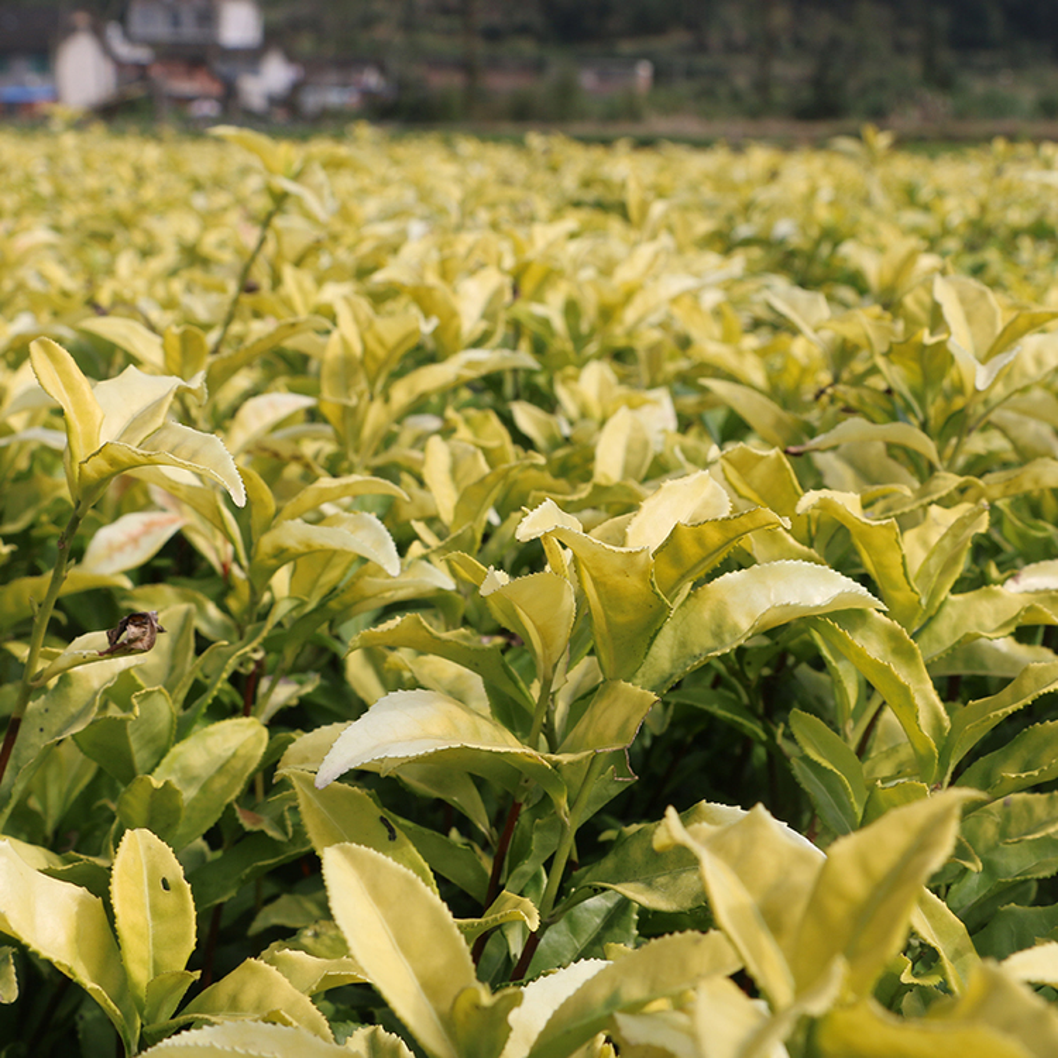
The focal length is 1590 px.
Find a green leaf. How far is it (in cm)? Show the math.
Position in the image: (742, 615)
Opposite edges: (635, 675), (844, 576)
Span in the image = sqrt((844 - 635)^2 + (675 - 576)^2) = 231 px
True span: about 6.2 cm
Distance from the camera = focal length * true span / span in the image = 1590 * 6.2 / 231 = 42.7 cm
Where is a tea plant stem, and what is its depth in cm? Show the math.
Position in the image: (562, 864)
Opposite edges: (519, 979), (598, 754)
Span in the image = sqrt((598 - 519)^2 + (979 - 754)^2) = 238 px
True span: about 6.4 cm
Distance from the camera = focal length * true span / span in the image = 1590 * 6.4 / 238 = 42.8 cm
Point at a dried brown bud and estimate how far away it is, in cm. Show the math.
Position in the image: (133, 634)
Opposite edges: (99, 655), (157, 619)
Span in the image = sqrt((157 - 99)^2 + (655 - 619)^2) = 68 px
True span: about 1.9 cm
Distance from the camera = focal length * true span / span in the image = 1590 * 1.9 / 68 = 44.4 cm
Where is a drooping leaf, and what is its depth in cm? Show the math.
Position in the image: (432, 739)
Opposite edges: (342, 734), (556, 773)
Span in the image = sqrt((556 - 342)^2 + (773 - 734)^2) = 218 px
True span: about 5.5 cm
Distance from the camera = focal length * true span / span in the image = 1590 * 5.5 / 218 = 40.1 cm
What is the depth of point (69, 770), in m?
0.544
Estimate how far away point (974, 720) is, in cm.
45.0
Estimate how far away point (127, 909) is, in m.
0.394
